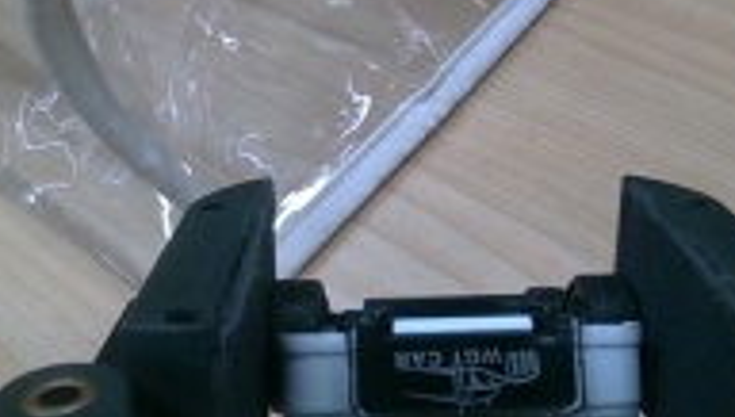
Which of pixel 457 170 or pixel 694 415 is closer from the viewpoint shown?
pixel 694 415

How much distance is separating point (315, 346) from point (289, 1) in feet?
0.677

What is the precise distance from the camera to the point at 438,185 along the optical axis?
0.724ft

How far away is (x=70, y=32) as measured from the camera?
5.14 inches

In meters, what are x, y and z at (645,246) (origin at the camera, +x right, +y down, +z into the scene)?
(0.032, 0.004, 0.095)

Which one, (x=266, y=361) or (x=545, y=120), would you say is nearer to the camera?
(x=266, y=361)

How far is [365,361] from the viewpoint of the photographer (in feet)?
0.284

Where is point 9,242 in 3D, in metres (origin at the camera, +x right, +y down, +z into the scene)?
(-0.091, 0.009, 0.213)

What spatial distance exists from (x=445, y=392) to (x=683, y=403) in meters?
0.024

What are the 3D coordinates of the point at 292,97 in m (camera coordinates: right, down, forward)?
(-0.022, -0.033, 0.245)

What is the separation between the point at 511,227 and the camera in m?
0.210

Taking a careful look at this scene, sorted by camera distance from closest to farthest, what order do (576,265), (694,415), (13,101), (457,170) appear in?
(694,415) < (576,265) < (457,170) < (13,101)

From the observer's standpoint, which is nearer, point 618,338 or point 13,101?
point 618,338

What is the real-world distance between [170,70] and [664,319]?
19.8cm

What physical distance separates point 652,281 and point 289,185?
0.141 m

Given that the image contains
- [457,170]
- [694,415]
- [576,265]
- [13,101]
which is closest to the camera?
[694,415]

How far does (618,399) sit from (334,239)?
0.416ft

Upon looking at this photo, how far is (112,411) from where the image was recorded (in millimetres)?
67

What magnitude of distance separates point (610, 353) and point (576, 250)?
0.119 meters

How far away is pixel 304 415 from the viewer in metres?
0.089

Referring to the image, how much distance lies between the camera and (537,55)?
0.254 meters

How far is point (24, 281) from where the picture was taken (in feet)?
0.673

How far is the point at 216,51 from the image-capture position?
26.1 cm
